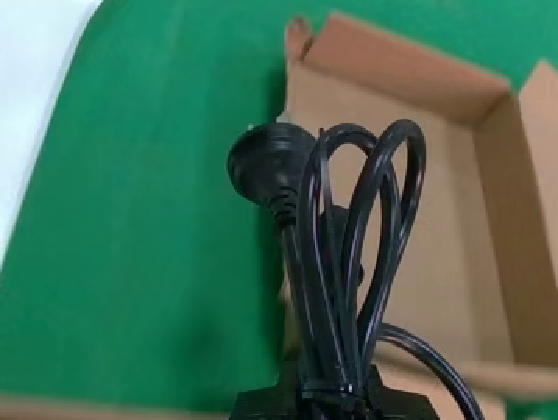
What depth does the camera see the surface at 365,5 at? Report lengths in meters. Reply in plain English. Estimated at 0.562 m.
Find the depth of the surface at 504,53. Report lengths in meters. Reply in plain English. Approximately 0.622 m.
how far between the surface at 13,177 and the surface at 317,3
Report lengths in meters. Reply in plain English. Estimated: 0.309 m.
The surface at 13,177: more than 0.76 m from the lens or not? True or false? false
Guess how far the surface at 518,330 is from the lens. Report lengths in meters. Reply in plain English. Roughly 0.440 m from the viewpoint.
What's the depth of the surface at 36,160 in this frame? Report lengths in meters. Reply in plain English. Maybe 0.362 m.
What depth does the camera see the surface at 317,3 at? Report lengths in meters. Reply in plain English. It's roughly 0.534 m from the lens.
